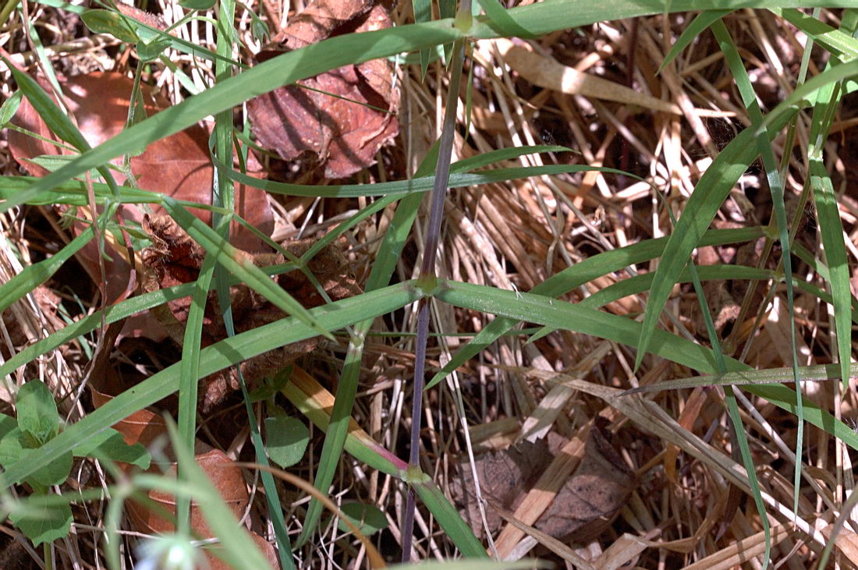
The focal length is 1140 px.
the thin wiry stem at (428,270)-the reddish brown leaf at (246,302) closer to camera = The thin wiry stem.
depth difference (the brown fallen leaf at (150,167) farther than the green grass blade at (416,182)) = 0.038m.
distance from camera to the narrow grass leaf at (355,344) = 0.188m.
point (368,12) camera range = 0.232m.
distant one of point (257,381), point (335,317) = Point (257,381).
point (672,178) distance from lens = 0.254m.
